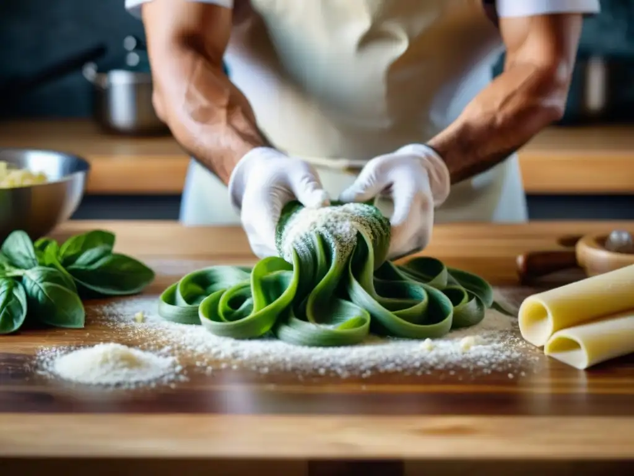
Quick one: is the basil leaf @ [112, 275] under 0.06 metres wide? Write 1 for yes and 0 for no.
1
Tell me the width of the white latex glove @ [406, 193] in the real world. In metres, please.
I'd estimate 0.10 metres.
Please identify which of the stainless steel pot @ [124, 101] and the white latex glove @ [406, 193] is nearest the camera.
The white latex glove is nearer the lens.
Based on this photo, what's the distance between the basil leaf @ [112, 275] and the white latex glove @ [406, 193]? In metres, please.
About 0.30 metres.
